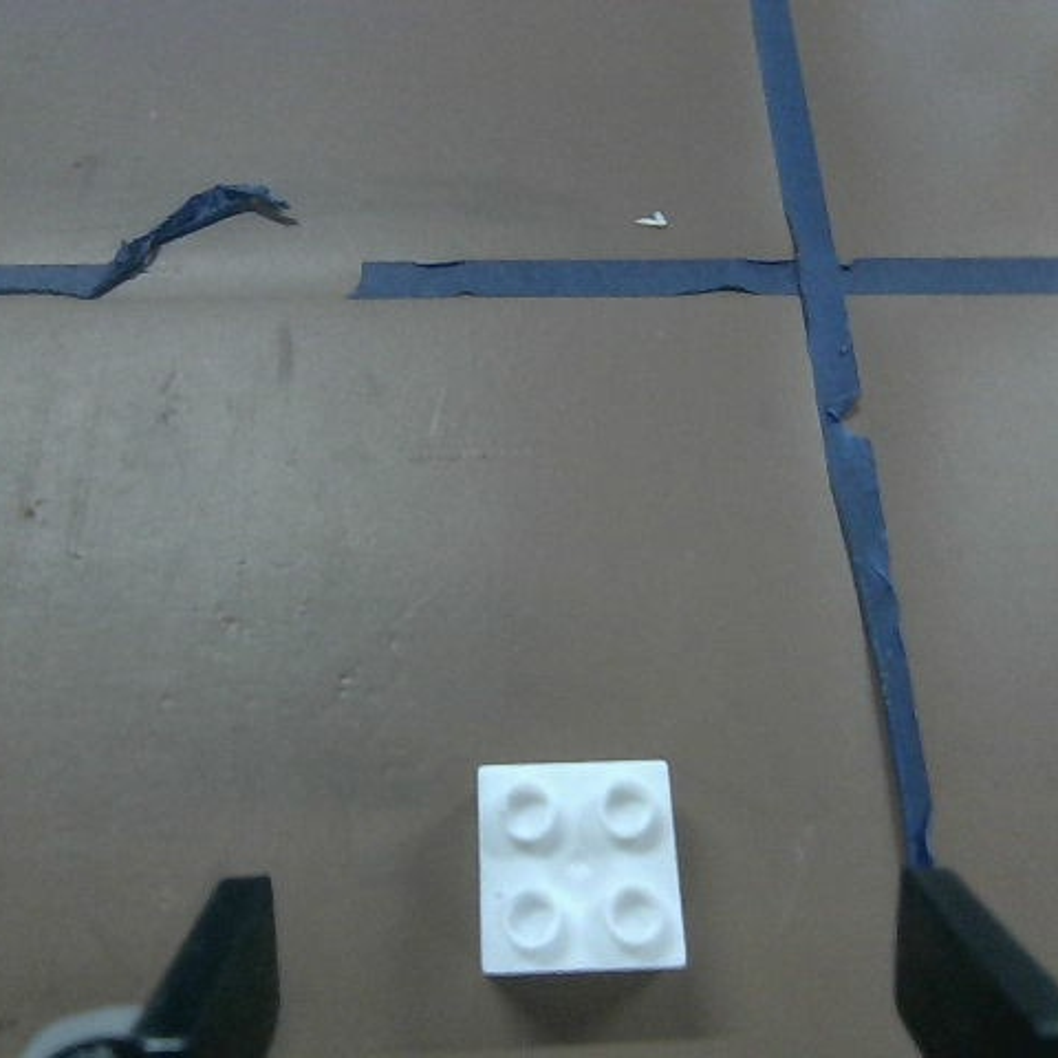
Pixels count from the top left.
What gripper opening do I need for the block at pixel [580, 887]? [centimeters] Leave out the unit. 3.1
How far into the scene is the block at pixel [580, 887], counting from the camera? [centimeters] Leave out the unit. 16.0
